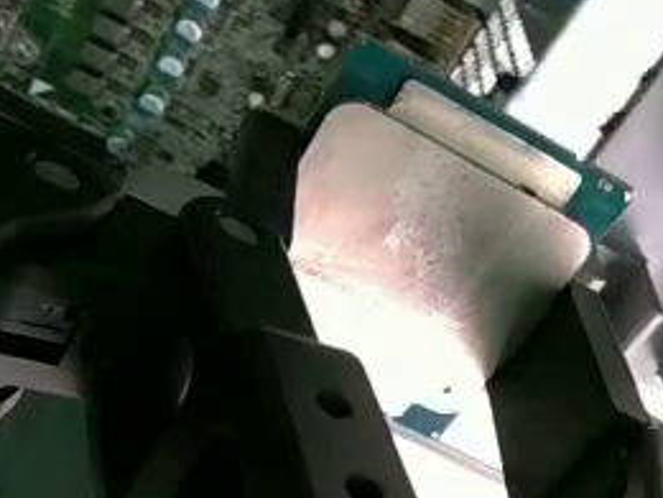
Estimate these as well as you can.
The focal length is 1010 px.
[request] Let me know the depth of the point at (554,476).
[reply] roughly 13.5 cm
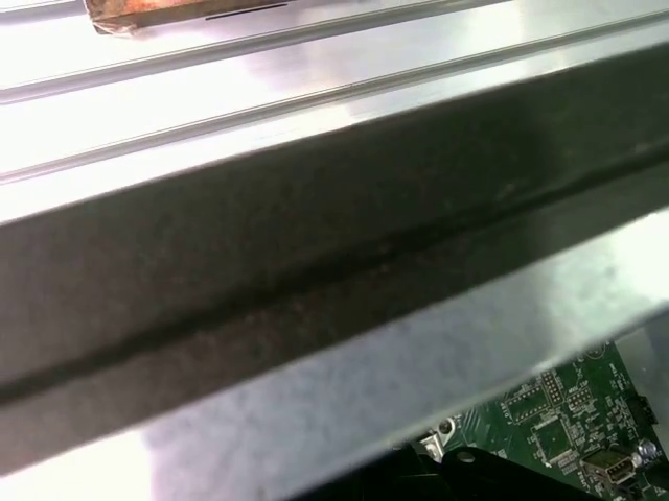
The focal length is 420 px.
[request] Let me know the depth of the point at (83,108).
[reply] roughly 19.1 cm
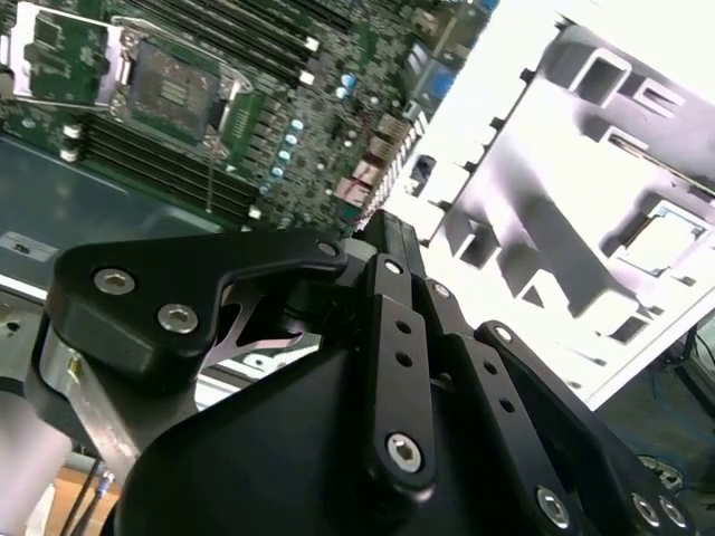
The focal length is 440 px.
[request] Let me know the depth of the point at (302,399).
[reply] roughly 7.5 cm
